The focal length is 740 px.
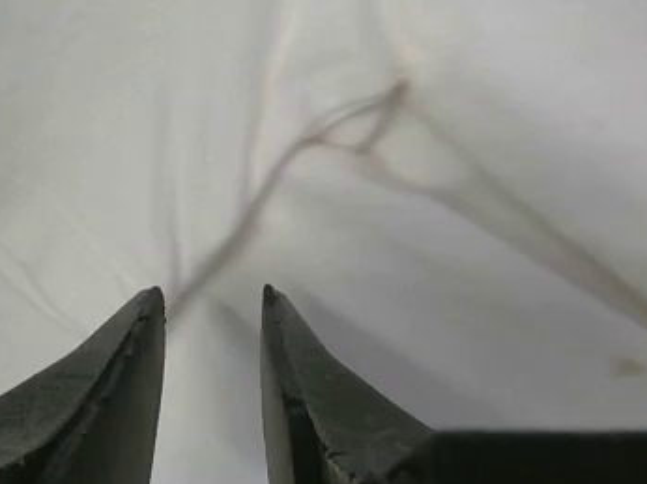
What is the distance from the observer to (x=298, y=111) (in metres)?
0.16

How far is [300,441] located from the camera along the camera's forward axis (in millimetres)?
77

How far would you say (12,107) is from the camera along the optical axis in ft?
0.56

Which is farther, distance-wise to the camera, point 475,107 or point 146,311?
point 475,107

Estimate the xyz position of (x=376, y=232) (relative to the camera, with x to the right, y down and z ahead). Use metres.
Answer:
(0.012, -0.002, 0.168)

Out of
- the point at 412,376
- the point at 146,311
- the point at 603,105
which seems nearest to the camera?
the point at 146,311

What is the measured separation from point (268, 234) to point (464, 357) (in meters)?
0.05

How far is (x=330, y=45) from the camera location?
15.8 cm

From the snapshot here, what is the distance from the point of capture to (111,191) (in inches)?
6.81

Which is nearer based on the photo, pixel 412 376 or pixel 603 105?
pixel 603 105

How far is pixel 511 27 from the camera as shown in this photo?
0.15 m

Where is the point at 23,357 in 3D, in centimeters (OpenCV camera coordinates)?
(-8.0, 3.1, 18.9)

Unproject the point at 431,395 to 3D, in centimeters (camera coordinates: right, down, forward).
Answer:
(2.5, 3.6, 17.8)

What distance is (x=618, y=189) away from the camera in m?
0.16

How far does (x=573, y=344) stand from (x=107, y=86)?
12.0 centimetres

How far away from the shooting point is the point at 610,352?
17.0 centimetres

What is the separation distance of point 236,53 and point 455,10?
0.05m

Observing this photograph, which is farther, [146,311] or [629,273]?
[629,273]

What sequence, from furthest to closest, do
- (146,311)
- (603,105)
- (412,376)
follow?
(412,376) > (603,105) > (146,311)

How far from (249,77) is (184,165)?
0.084 feet

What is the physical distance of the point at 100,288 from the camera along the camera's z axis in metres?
0.18

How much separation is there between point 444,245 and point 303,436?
0.10 m
